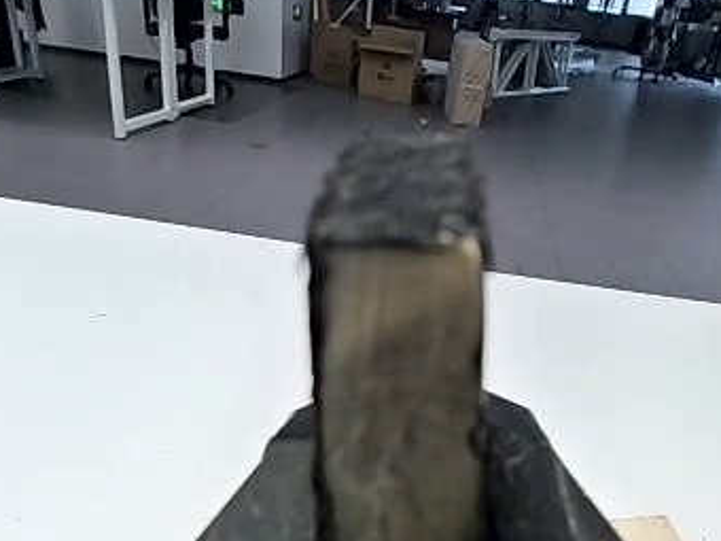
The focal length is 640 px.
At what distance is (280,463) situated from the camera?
0.070 m

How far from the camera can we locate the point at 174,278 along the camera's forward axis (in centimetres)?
37.4

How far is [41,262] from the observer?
379 millimetres

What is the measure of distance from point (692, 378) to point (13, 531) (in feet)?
0.983

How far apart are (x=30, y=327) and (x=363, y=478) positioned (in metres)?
0.301

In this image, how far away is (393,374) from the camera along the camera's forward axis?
0.054 metres

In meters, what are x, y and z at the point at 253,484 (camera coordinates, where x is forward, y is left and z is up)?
(0.068, 0.012, -0.023)

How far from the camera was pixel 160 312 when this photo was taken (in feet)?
1.104

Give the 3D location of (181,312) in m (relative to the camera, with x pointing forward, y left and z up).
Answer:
(0.338, 0.090, -0.023)

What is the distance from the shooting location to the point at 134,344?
0.307 meters

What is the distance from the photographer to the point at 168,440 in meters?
0.245

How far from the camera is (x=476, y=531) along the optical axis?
56 millimetres

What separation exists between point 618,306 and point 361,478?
0.365 m

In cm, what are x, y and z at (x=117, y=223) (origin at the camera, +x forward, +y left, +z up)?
(44.0, 15.3, 2.7)

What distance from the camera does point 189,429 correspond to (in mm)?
251
